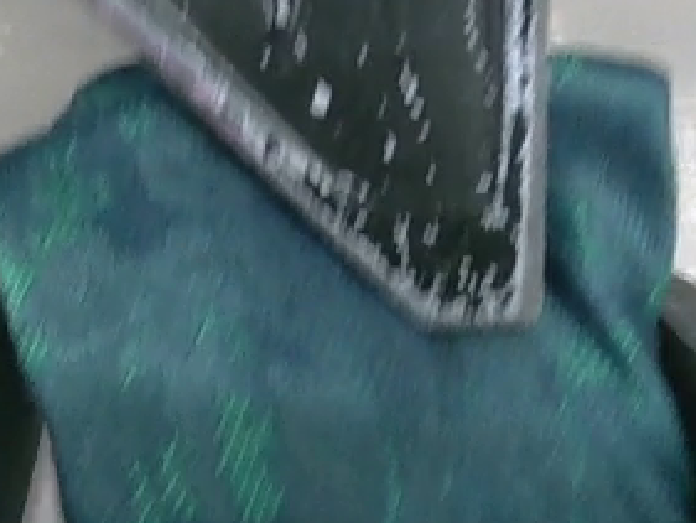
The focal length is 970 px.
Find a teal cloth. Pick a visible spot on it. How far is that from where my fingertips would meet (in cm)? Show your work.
Where the fingertips would meet: at (313, 250), depth ≈ 14.9 cm
Teal cloth: at (335, 514), depth ≈ 7.9 cm
Forward = object depth − fingertip depth = 7.9 − 14.9 = -7.0 cm
Right of the fingertips ≈ 0.1 cm
Down from the fingertips ≈ 1.3 cm
Straight-line distance = √(forward² + right² + down²) = √((-7.0)² + 0.1² + 1.3²) = 7.1 cm
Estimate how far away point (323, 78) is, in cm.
8.6
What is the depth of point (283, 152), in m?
0.09
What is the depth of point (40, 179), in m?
0.09
